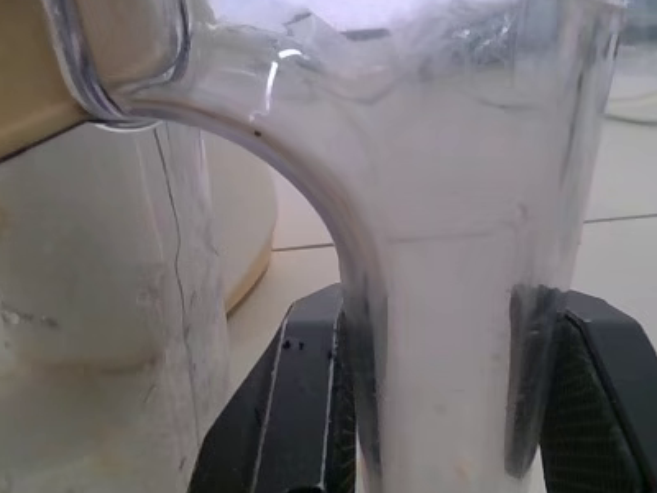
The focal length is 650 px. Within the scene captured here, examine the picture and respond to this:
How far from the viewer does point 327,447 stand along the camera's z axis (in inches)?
2.44

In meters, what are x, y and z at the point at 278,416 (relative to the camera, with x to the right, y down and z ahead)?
(-0.005, 0.017, 0.065)

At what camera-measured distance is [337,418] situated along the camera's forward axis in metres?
0.07

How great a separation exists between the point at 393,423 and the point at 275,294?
0.584ft

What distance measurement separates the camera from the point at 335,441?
0.06m

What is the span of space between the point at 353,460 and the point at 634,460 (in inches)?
1.12

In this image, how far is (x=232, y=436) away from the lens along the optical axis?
0.208ft

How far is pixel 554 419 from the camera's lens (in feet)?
0.25

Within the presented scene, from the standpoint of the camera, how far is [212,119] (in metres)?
0.07

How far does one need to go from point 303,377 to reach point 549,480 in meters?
0.04

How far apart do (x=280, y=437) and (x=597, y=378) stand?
34 millimetres

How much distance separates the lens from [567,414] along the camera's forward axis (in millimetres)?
73

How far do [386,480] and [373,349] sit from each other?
1.9cm

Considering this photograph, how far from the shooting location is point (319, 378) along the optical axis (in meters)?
0.07

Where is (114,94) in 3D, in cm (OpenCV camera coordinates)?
(-2.3, -1.6, 6.9)

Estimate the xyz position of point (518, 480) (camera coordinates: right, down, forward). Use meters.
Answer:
(0.026, 0.032, 0.087)

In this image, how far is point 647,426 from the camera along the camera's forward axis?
0.06 m
